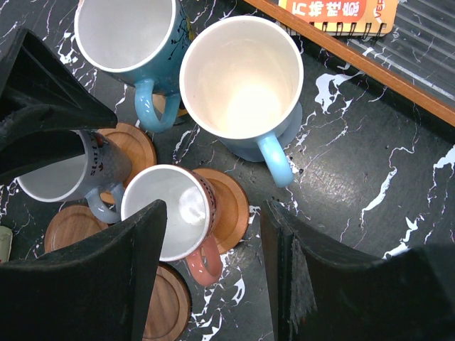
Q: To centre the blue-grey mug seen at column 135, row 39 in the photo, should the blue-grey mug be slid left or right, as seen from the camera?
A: right
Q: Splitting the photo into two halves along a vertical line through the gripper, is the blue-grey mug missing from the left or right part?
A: right
